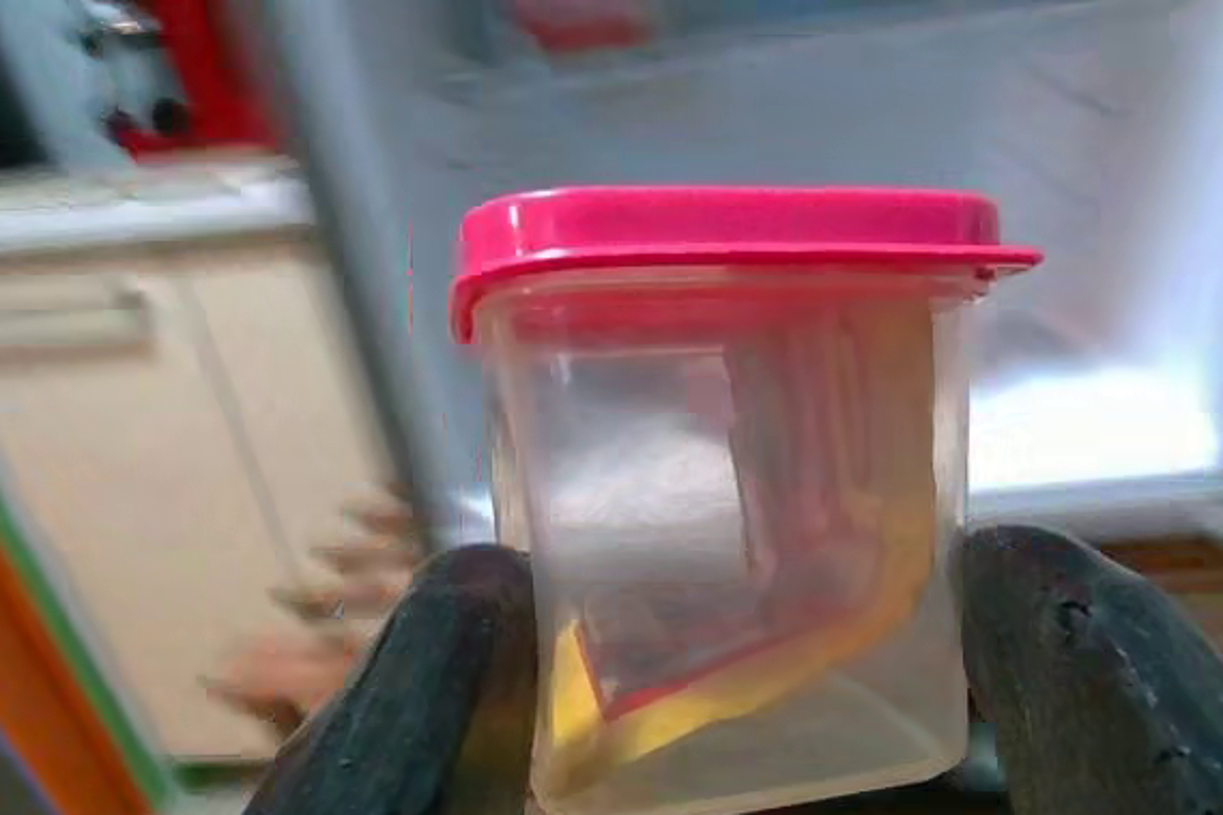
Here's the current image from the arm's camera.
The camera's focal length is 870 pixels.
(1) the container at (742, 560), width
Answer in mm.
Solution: Close to 57 millimeters.
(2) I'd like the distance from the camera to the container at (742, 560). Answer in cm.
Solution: 10 centimeters.
